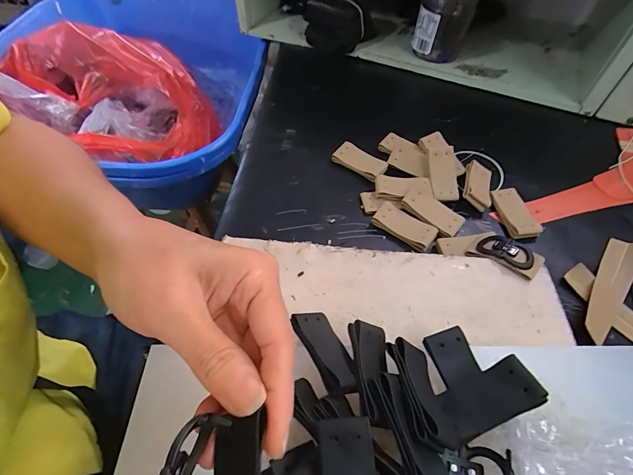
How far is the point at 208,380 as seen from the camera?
14.0cm

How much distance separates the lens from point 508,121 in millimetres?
565

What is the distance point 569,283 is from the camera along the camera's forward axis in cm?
32.4

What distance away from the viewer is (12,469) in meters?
0.232

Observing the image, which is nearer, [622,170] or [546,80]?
[622,170]

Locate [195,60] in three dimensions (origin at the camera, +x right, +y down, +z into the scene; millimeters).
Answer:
(-317, -463, 888)

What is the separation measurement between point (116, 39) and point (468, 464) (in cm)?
83.4

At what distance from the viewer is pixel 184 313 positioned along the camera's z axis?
139 mm

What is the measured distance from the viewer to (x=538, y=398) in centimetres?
18.4

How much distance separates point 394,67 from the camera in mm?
566

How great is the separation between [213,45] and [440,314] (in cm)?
86.7

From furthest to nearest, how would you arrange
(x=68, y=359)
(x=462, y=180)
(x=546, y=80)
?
1. (x=546, y=80)
2. (x=462, y=180)
3. (x=68, y=359)

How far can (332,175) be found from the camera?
412 millimetres

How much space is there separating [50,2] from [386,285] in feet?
3.338

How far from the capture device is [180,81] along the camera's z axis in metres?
0.570

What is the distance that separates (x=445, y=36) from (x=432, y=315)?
474 mm

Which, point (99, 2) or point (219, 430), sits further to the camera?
point (99, 2)

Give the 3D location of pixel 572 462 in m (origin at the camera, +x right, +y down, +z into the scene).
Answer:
(0.151, 0.133, 0.200)

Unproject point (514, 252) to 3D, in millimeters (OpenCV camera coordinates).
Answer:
(179, 14, 306)

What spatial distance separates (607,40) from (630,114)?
0.106 meters

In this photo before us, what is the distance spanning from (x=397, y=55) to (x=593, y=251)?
0.412m

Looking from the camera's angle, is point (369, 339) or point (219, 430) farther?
point (369, 339)

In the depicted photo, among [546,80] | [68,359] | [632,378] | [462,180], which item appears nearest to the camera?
[632,378]
